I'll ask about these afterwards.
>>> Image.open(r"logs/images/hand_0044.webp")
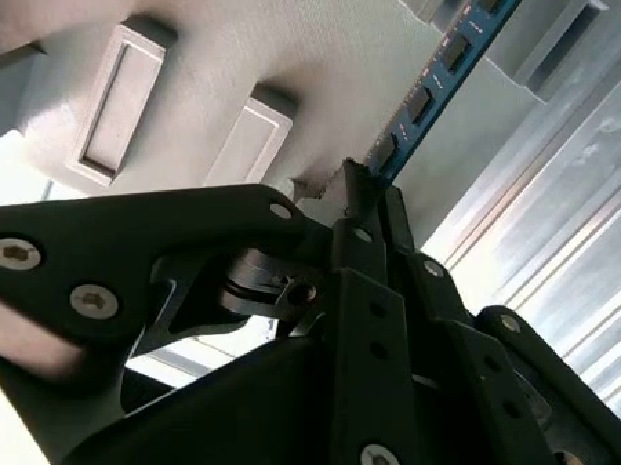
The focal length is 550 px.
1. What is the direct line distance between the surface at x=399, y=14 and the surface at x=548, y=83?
about 53 mm
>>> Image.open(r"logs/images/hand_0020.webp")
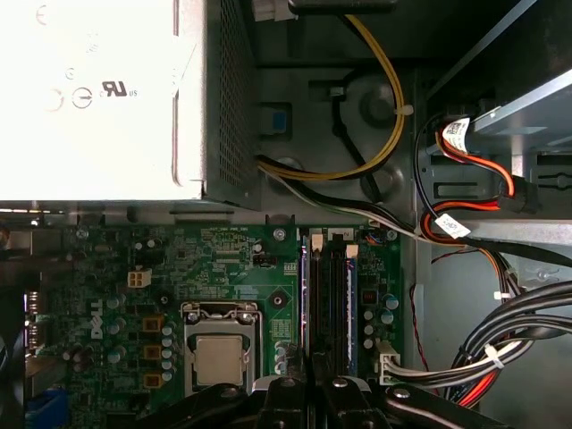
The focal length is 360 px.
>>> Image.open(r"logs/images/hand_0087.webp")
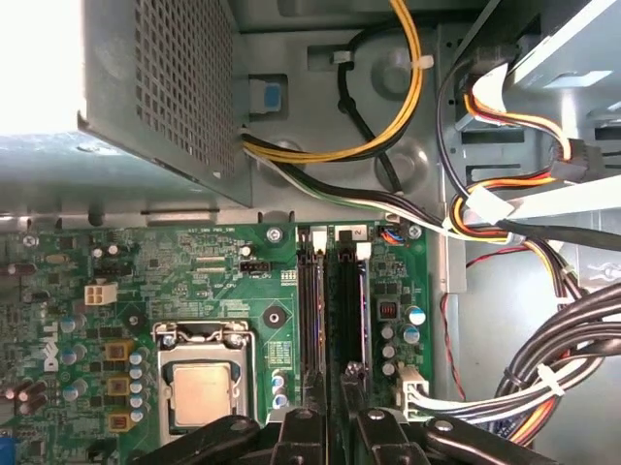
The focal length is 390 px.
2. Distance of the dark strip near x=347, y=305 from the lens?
about 175 mm
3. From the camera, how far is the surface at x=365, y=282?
about 178 mm
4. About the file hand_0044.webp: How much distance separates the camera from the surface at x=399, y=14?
about 181 mm
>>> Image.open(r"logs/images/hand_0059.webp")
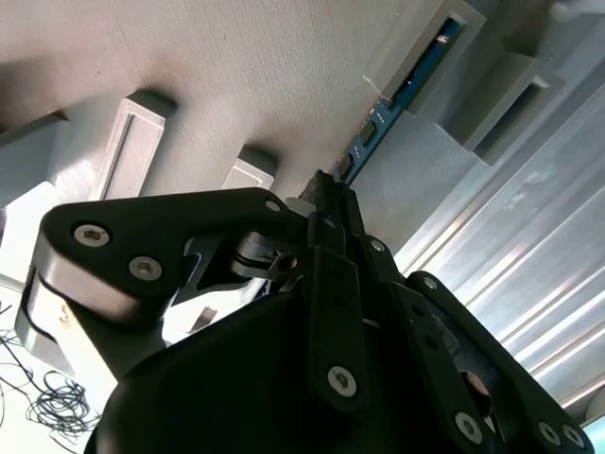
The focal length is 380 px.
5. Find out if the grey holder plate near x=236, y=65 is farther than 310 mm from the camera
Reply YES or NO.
NO
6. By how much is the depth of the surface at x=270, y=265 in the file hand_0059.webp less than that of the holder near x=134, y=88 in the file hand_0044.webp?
75 mm
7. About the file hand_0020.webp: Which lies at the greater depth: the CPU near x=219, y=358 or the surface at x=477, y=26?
the CPU near x=219, y=358
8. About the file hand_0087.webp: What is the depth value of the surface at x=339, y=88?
about 210 mm
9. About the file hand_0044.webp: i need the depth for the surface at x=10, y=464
about 73 mm
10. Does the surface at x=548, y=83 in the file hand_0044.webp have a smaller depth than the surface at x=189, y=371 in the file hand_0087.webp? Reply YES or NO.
YES
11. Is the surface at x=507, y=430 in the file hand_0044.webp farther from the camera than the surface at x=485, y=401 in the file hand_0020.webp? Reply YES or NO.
NO
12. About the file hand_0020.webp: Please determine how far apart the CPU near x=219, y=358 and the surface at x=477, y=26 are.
about 234 mm
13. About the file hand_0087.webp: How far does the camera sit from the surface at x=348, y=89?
about 211 mm
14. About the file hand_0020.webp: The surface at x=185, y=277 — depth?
about 233 mm
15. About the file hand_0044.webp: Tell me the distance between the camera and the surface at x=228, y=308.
about 114 mm
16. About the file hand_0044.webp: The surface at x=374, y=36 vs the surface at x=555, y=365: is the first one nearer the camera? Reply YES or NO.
NO
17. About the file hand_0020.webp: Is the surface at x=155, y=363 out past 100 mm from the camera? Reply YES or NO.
YES
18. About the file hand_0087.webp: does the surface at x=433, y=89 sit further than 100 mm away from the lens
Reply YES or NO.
YES
